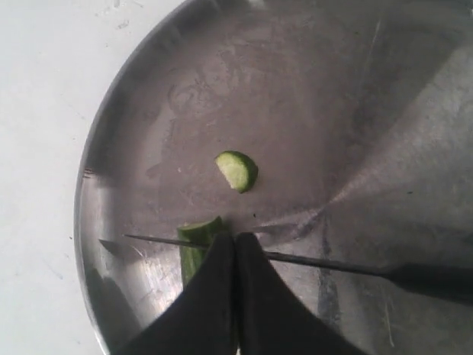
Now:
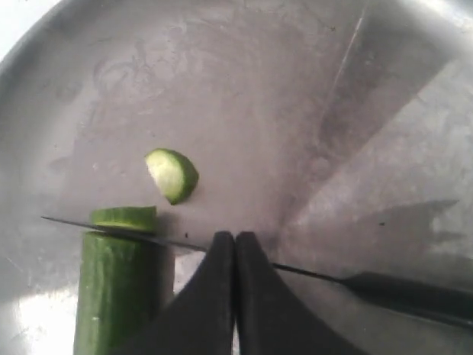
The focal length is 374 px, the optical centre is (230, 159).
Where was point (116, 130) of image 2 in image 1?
[190, 140]
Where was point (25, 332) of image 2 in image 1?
[148, 294]
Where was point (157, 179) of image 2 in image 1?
[227, 175]
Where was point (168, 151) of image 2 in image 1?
[233, 153]
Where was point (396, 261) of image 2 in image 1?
[423, 221]
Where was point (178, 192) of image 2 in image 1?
[244, 184]
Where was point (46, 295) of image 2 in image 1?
[159, 266]
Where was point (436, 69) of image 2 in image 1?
[449, 56]
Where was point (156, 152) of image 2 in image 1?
[224, 154]
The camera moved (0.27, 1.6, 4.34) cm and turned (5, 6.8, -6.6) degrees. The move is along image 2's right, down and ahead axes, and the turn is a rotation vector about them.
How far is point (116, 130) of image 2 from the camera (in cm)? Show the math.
Same point in image 1: (190, 140)
Lens distortion: small
With the camera's turn undone = (190, 140) rotated by (-5, -6.8, 6.6) degrees = (145, 165)
Disparity in y = 165 - 130 = 35 px
Pixels from centre = 165 - 159 = 6 px
Depth = (focal length * move down - pixels from centre * move ahead) / disparity = (374 * 1.6 - 6 * 4.34) / 35 = (598.4 - 26.04) / 35 = 572.36 / 35 = 16.4 cm
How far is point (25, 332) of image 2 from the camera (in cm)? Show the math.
Same point in image 1: (148, 294)
Lens distortion: small
With the camera's turn undone = (148, 294) rotated by (-5, -6.8, 6.6) degrees = (78, 324)
Disparity in x = 78 - 25 = 53 px
Pixels from centre = 78 - 230 = -152 px
Depth = (focal length * move right - pixels from centre * move ahead) / disparity = (374 * 0.27 - (-152) * 4.34) / 53 = (100.98 - (-659.68)) / 53 = 760.66 / 53 = 14.4 cm
